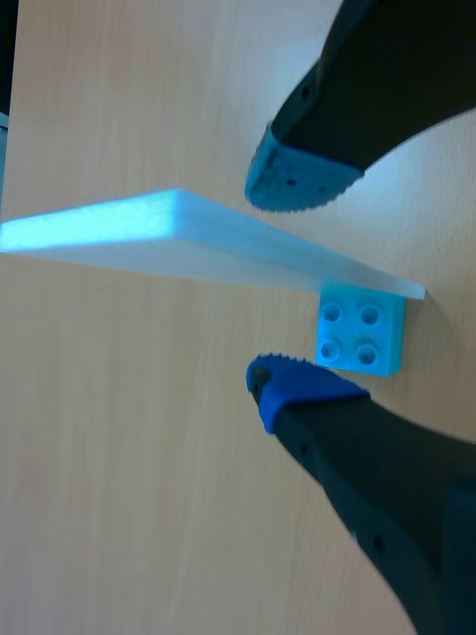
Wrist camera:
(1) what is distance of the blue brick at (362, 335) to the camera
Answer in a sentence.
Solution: Along the camera's viewing axis, the blue brick at (362, 335) is 157mm out.
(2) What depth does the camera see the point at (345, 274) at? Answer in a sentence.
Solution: The distance from the camera to the point at (345, 274) is 110mm.
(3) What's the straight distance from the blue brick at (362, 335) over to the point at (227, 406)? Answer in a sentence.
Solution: A string stretched from the blue brick at (362, 335) to the point at (227, 406) would measure 95mm.
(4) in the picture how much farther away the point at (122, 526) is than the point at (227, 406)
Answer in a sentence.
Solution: Along the optical axis, the point at (122, 526) lies beyond the point at (227, 406) by 48mm.
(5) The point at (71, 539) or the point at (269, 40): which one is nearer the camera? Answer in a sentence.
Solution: Checking the point at (71, 539) against the point at (269, 40), the one with less depth is the point at (269, 40).
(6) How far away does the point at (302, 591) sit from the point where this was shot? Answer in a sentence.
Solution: The point at (302, 591) sits 193mm from the camera.
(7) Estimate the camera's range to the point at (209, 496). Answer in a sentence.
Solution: From where the picture was taken, the point at (209, 496) is about 226mm away.
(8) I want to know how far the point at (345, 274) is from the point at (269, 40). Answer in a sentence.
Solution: The direct distance between the point at (345, 274) and the point at (269, 40) works out to 170mm.
